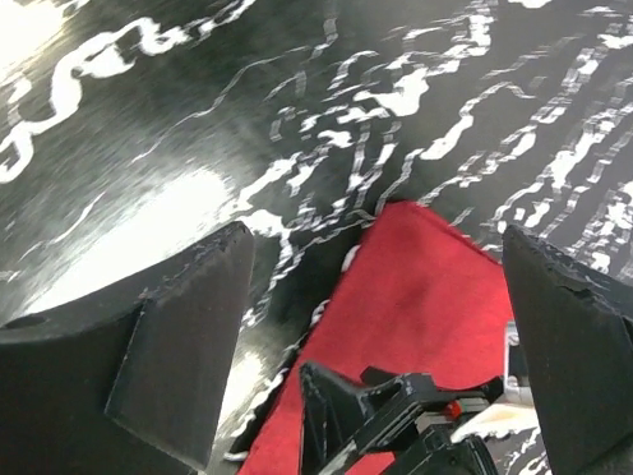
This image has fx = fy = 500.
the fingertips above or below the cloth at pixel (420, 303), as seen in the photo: Above.
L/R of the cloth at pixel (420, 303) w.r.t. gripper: Right.
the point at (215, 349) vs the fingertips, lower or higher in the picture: Lower.
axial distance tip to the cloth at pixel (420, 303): 0.103 meters.
